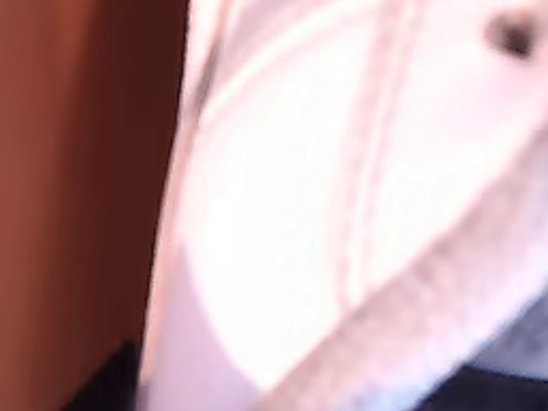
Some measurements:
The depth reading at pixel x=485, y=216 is 7.7 cm.
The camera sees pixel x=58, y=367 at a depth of 18.8 cm.
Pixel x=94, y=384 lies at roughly 11.5 cm from the camera.
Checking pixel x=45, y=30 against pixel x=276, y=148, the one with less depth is pixel x=276, y=148.
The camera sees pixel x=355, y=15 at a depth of 8.4 cm.
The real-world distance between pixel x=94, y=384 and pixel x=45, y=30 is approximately 7.8 cm.
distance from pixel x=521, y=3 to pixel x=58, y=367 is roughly 13.4 cm
